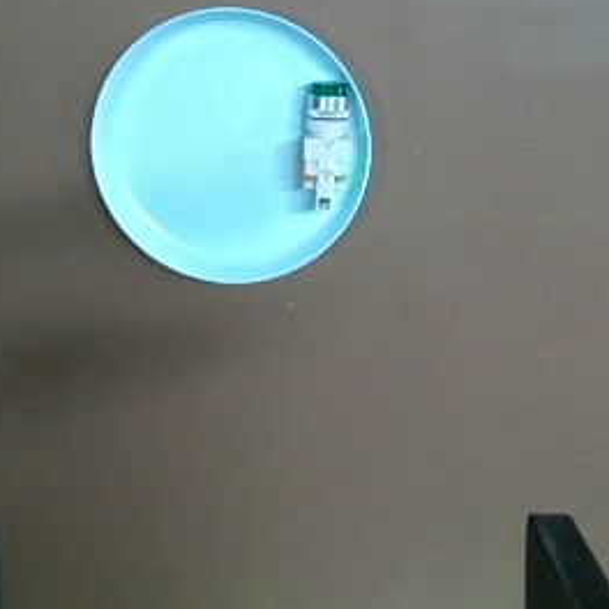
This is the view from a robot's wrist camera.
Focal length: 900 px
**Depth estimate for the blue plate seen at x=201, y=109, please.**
About 59.6 cm.

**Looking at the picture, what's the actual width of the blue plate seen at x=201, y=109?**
About 18.5 cm.

